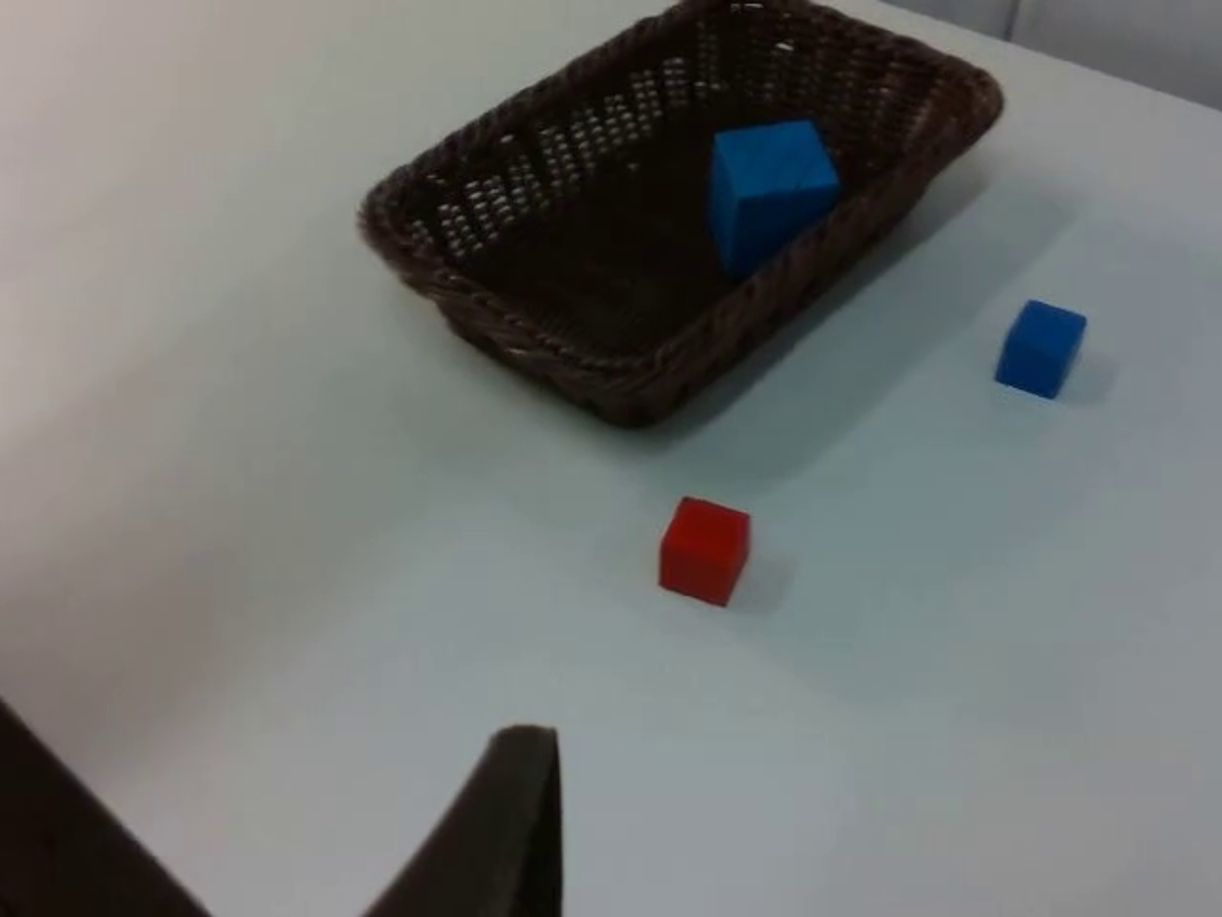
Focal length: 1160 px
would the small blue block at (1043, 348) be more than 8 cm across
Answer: no
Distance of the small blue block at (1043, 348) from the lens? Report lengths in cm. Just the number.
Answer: 52.3
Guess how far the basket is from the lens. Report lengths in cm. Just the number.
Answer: 49.9
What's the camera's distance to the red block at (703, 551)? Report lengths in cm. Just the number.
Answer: 45.6
